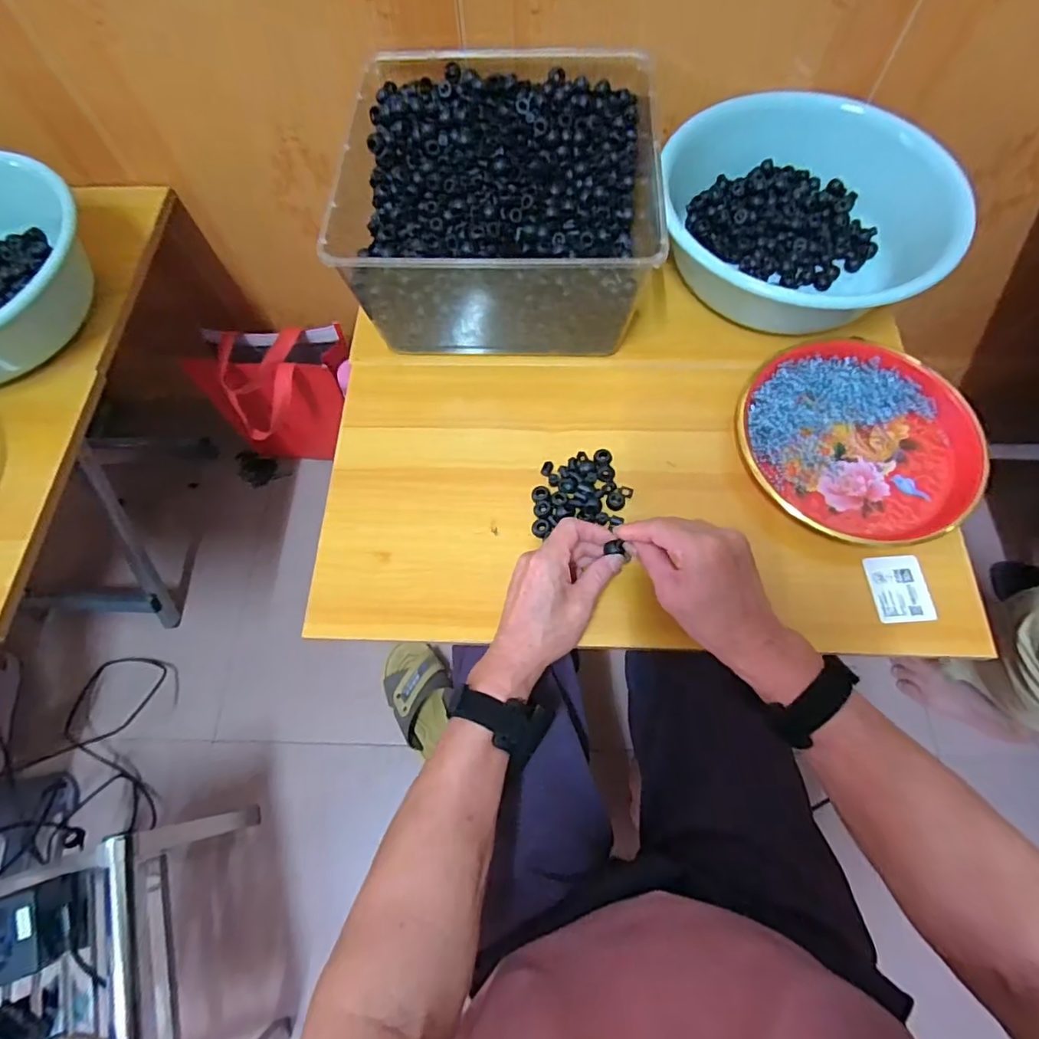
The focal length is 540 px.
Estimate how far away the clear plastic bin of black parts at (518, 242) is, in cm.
57.0
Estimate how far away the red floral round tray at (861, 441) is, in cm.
52.5
